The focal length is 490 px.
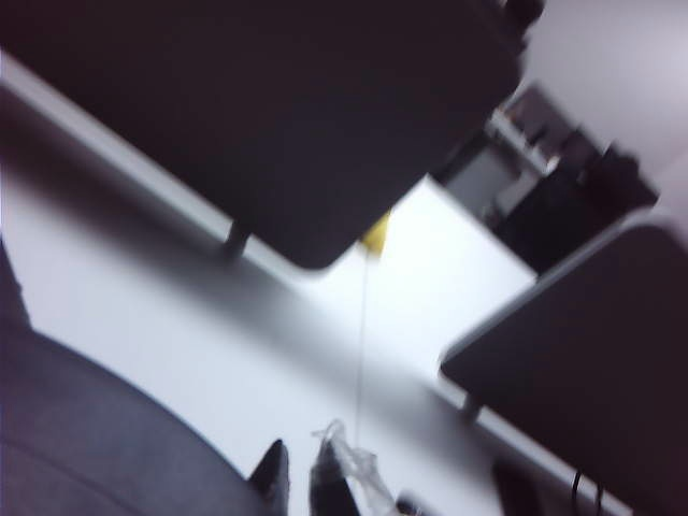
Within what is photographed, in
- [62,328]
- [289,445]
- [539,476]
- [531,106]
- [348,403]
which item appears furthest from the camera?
[531,106]

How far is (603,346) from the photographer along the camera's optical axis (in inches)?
22.86

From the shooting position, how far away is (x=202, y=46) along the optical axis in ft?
1.42

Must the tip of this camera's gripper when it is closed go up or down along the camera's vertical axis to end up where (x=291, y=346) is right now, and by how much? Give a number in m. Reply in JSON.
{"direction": "down", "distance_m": 0.060}

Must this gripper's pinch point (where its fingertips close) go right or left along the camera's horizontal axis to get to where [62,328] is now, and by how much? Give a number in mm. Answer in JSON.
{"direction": "left", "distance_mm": 207}

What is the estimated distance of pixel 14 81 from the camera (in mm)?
494

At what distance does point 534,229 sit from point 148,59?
2073mm

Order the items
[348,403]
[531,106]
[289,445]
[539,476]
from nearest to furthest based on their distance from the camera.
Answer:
[289,445] < [348,403] < [539,476] < [531,106]

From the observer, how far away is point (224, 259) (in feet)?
1.77

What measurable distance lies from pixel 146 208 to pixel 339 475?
0.48 meters

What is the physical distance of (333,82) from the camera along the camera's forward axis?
1.447 feet

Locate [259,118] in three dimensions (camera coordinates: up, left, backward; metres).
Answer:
(0.130, 0.086, -0.463)

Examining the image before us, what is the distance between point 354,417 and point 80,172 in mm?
371

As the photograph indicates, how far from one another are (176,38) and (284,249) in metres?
0.23

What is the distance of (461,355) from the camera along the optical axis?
61.1 centimetres

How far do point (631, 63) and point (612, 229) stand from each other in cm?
357.7

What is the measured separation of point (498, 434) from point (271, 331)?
388 millimetres

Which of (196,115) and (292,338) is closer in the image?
(196,115)

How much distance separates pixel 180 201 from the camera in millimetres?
552

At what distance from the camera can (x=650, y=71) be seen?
11.127 feet

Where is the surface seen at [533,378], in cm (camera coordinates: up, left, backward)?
(-15.4, -23.1, -61.8)

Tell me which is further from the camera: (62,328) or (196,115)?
(196,115)

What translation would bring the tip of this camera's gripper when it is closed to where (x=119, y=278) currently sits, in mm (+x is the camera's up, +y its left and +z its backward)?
(17, 193, -336)

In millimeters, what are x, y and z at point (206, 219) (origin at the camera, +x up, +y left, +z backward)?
(42, 165, -565)

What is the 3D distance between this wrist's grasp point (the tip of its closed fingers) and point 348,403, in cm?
45.0

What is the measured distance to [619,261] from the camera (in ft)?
1.70
